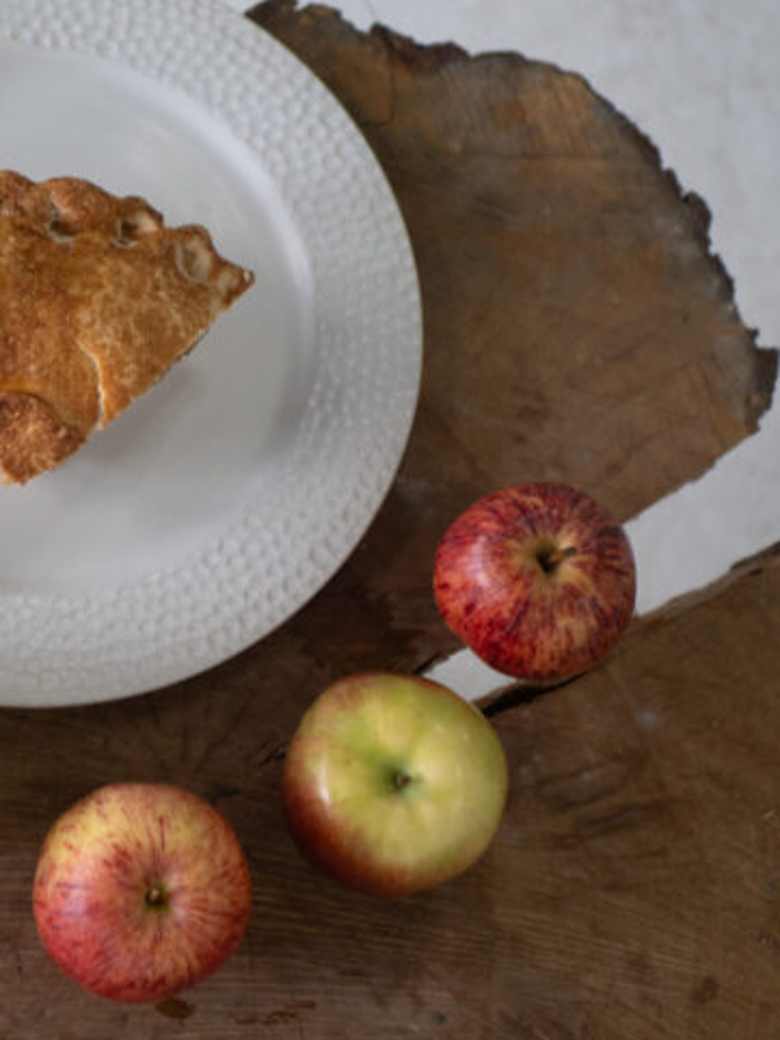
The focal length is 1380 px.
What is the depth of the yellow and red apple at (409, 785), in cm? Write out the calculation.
Opposite edges: (282, 783), (508, 783)
Actual size ≈ 7.5 cm
Size in pixels = 508 − 282 = 226 px
Distance = focal length × actual size ÷ size in pixels = 1380 × 7.5 ÷ 226 = 45.8 cm
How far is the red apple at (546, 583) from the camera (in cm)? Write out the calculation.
Opposite edges: (433, 583), (636, 583)
Actual size ≈ 7.0 cm
Size in pixels = 636 − 433 = 203 px
Distance = focal length × actual size ÷ size in pixels = 1380 × 7.0 ÷ 203 = 47.6 cm
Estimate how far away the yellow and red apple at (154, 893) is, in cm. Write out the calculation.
Opposite edges: (31, 893), (252, 893)
Actual size ≈ 7.0 cm
Size in pixels = 252 − 31 = 221 px
Distance = focal length × actual size ÷ size in pixels = 1380 × 7.0 ÷ 221 = 43.7 cm
